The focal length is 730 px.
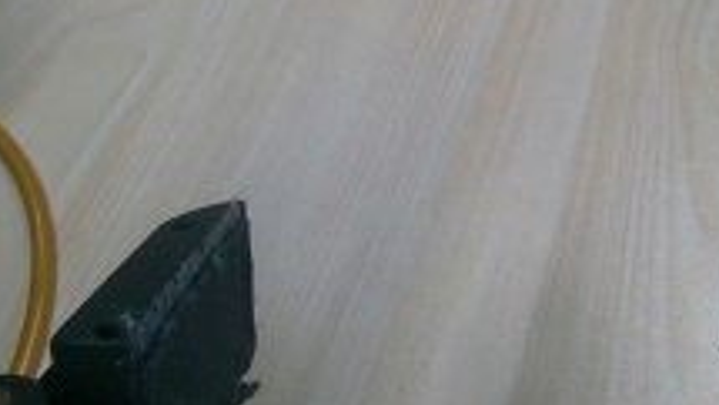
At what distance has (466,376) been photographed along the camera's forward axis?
0.510 ft

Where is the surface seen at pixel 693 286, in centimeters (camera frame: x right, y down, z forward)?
(7.7, 1.9, 16.0)

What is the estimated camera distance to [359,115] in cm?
19.6

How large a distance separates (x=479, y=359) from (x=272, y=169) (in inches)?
2.85

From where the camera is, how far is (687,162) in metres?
0.177

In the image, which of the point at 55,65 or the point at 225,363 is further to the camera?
the point at 55,65

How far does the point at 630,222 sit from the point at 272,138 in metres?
0.094

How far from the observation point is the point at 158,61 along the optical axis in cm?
21.3

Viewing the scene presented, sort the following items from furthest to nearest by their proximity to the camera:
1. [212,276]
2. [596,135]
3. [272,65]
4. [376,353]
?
[272,65] → [596,135] → [376,353] → [212,276]

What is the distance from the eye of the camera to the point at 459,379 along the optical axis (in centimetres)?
15.5

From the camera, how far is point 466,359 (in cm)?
15.8

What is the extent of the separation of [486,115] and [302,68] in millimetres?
54

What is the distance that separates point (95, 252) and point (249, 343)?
0.093 m

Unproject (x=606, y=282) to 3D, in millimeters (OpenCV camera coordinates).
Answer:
(57, 19, 163)

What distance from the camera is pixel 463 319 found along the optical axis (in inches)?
6.40

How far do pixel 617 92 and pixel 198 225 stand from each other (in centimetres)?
13.6

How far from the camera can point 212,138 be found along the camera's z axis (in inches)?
7.73

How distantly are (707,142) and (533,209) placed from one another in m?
0.050

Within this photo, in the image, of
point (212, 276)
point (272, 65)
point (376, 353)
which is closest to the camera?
point (212, 276)

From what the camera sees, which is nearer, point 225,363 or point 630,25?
point 225,363

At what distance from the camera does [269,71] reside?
0.679 ft

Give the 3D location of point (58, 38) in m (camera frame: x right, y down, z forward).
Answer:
(-0.088, -0.048, 0.222)
